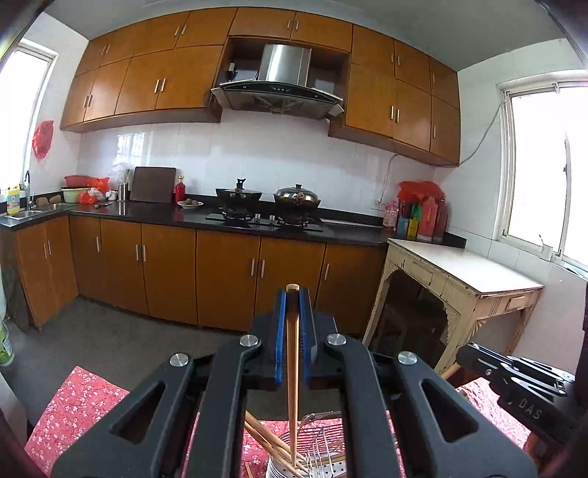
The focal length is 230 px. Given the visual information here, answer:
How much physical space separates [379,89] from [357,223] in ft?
3.626

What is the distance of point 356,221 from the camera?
1.869 m

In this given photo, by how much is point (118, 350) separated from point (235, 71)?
2161 millimetres

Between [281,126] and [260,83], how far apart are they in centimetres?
52.1

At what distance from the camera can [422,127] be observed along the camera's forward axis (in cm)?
138.8

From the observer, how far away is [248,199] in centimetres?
139.9

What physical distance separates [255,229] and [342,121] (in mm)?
934

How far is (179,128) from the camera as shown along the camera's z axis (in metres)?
1.541

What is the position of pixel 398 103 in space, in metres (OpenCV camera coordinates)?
(0.778, -0.997, 1.327)

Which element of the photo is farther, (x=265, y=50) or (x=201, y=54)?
(x=265, y=50)

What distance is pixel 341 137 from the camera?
164.5cm

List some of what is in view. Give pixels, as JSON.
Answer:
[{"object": "single wooden chopstick", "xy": [292, 371]}, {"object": "metal utensil basket", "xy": [323, 452]}]

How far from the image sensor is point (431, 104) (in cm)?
134.7

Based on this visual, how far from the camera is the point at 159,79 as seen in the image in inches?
43.09

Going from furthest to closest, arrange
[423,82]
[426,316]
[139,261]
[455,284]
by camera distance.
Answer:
[423,82]
[139,261]
[426,316]
[455,284]

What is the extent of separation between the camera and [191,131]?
1.562 m

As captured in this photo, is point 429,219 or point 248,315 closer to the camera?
point 248,315

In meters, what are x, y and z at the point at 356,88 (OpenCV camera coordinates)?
(0.434, -1.040, 1.275)
